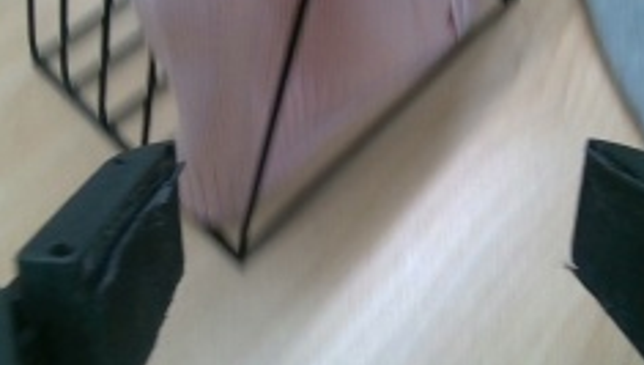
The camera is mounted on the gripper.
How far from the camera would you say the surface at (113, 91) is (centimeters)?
Looks like 28 centimeters.
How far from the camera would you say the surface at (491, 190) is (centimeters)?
Looks like 24 centimeters.
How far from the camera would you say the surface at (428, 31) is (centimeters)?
Looks like 25 centimeters.
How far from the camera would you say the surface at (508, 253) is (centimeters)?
Looks like 23 centimeters.
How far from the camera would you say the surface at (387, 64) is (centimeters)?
Looks like 24 centimeters.
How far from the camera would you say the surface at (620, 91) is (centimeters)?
Looks like 26 centimeters.
